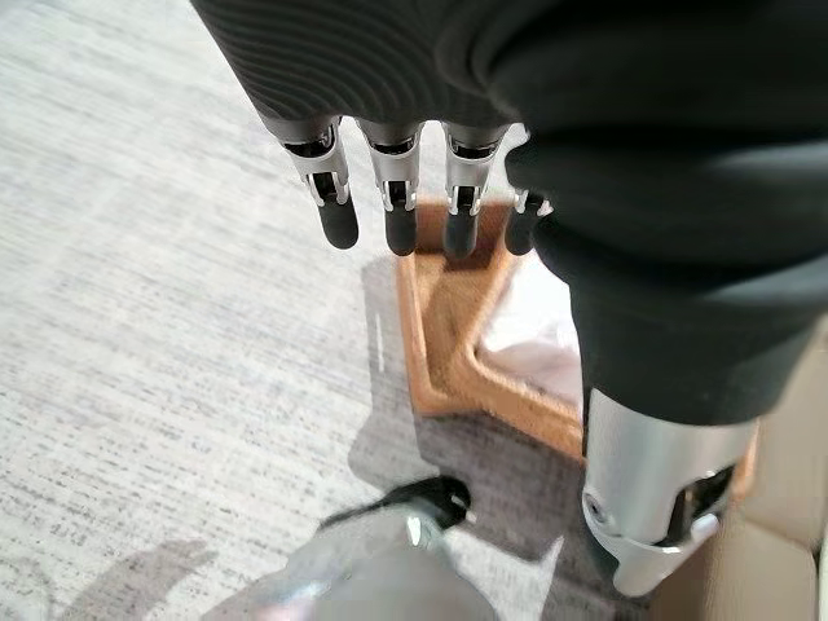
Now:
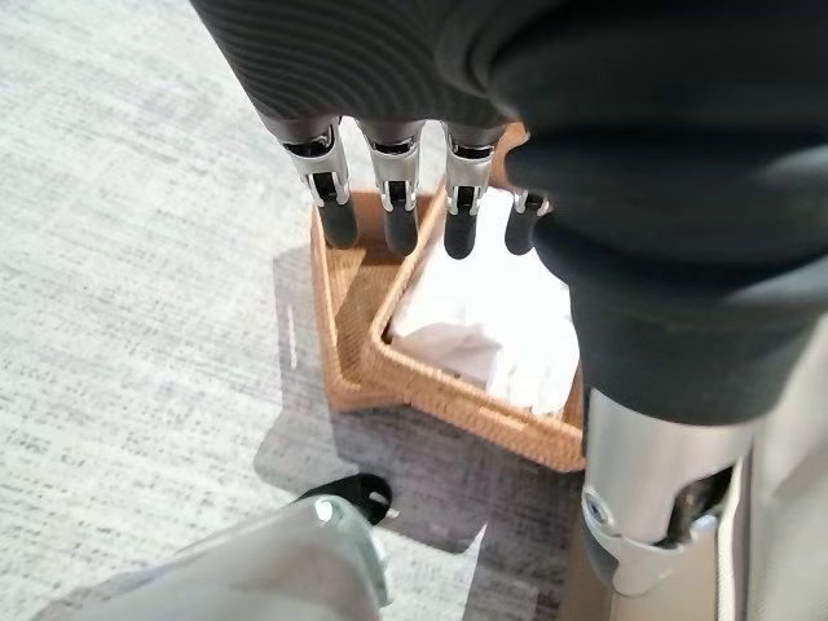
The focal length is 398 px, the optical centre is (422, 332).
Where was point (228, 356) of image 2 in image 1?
[326, 359]
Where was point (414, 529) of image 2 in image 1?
[491, 534]
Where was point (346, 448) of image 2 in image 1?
[428, 451]
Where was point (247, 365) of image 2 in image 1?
[342, 368]
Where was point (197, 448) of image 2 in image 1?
[300, 441]
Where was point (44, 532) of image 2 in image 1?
[178, 509]
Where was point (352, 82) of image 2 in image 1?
on the gripper
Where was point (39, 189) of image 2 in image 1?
[166, 207]
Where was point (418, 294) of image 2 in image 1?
[507, 311]
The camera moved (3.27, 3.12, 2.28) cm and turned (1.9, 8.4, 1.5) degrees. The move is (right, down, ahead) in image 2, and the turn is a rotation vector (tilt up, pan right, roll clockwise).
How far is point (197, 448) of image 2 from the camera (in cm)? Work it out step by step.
Match in image 1: (300, 441)
Lens distortion: small
With the camera's turn undone = (300, 441) rotated by (-1.9, -8.4, -1.5) degrees = (234, 466)
Parallax in x = 234 − 197 = 37 px
Pixels from centre = 234 − 422 = -188 px
Depth = (focal length × move right − pixels from centre × move ahead) / parallax = (398 × 3.27 − (-188) × 2.28) / 37 = (1301.46 − (-428.64)) / 37 = 1730.1 / 37 = 46.8 cm
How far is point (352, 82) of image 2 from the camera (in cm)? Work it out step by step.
Match in image 1: it moves with the camera, so can't triangulate
Estimated depth ≈ 7.8 cm
